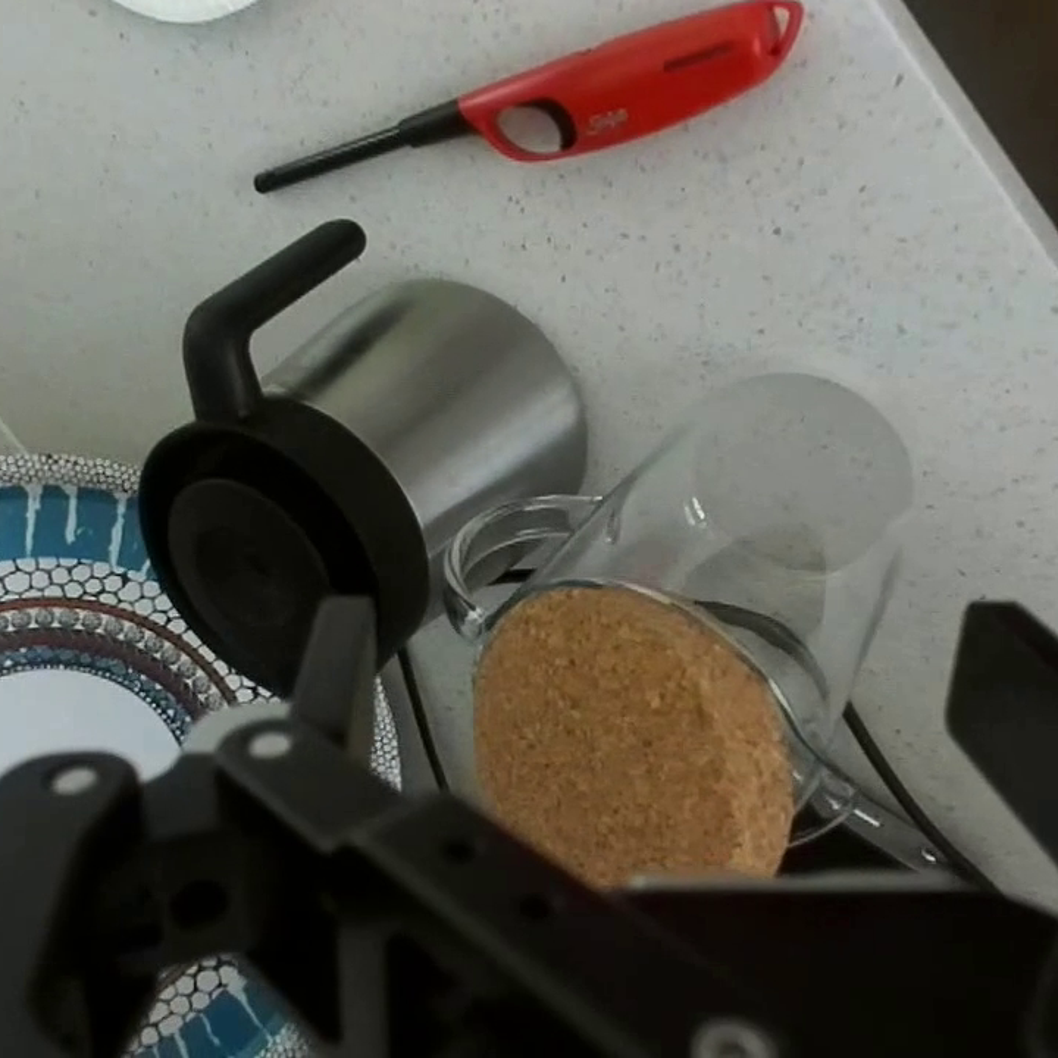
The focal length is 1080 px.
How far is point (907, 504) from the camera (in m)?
0.476
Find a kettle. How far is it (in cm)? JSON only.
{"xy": [472, 396], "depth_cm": 49.7}
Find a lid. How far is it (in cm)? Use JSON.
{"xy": [629, 735], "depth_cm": 30.8}
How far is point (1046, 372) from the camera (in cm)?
42.2
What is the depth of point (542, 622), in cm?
33.7
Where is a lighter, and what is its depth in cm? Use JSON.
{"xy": [663, 81], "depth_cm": 42.0}
